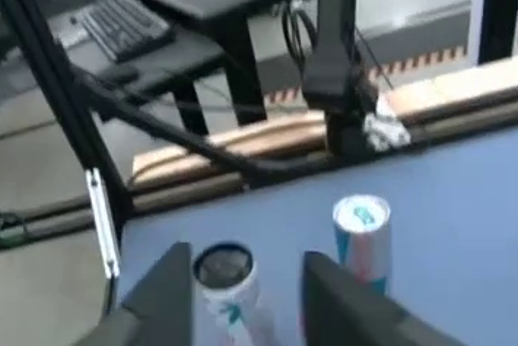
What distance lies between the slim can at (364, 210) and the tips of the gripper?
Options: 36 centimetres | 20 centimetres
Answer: 36 centimetres
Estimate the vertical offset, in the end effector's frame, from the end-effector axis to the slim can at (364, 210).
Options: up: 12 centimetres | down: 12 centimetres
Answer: down: 12 centimetres
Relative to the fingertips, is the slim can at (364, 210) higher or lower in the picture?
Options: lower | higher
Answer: higher
